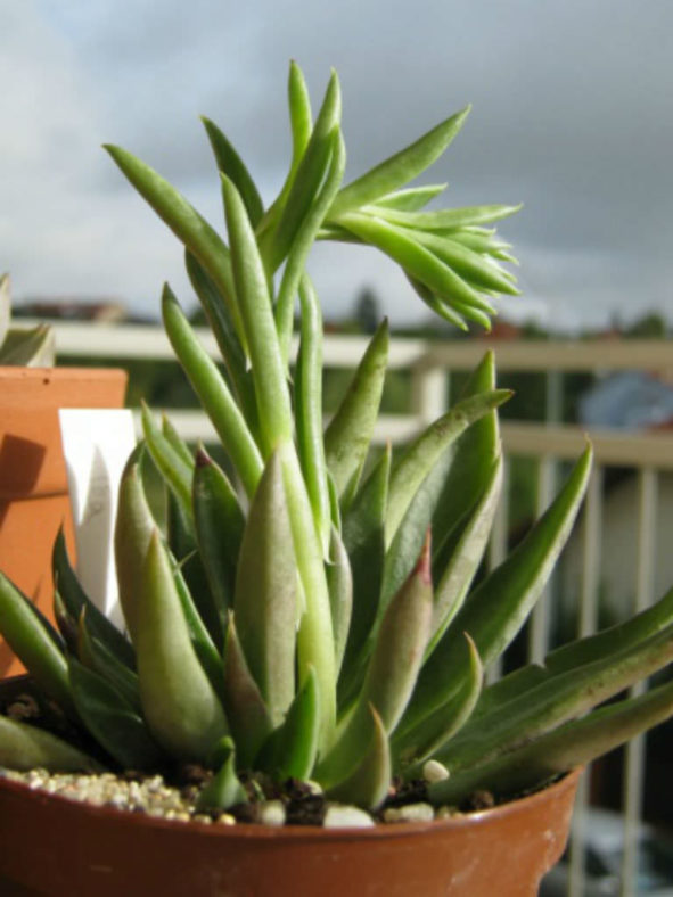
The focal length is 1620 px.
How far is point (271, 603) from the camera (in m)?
0.307
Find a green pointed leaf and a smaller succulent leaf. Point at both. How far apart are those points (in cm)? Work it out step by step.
Green pointed leaf: pixel (501, 599), depth ≈ 34.6 cm
Smaller succulent leaf: pixel (257, 324), depth ≈ 32.2 cm
Offset in the image plane ≈ 7.6 cm
Depth offset = 34.6 - 32.2 = 2.4 cm
Total distance = √(offset in the image plane² + depth offset²) = √(7.6² + 2.4²) = 8.0 cm
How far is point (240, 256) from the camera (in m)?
0.318
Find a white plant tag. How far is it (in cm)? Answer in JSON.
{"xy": [96, 494], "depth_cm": 38.2}
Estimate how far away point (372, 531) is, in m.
0.348
